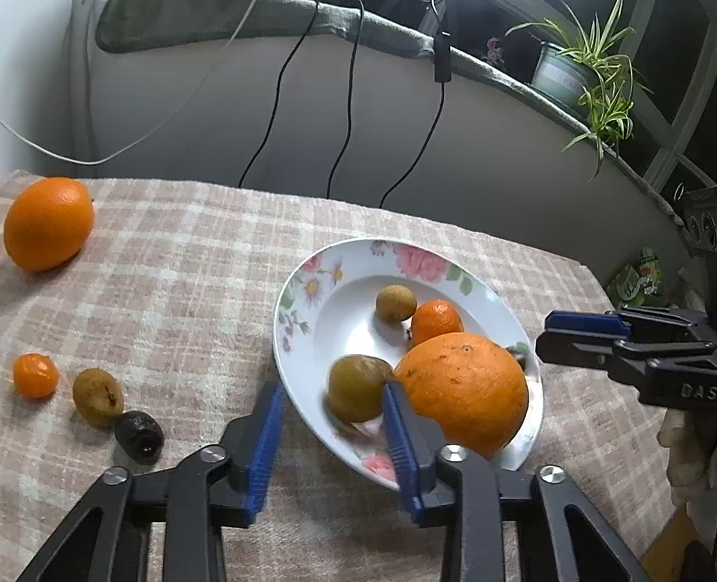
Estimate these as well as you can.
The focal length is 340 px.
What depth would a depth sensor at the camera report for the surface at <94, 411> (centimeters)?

11.1

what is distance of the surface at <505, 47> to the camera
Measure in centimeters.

85.1

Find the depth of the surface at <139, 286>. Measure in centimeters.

18.5

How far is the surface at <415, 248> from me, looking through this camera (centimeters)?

25.0

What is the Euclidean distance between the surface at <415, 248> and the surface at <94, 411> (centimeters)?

23.2

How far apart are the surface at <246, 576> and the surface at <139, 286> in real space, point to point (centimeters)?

18.2

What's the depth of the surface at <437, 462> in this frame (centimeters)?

7.5

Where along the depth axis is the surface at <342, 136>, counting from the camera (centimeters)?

40.6

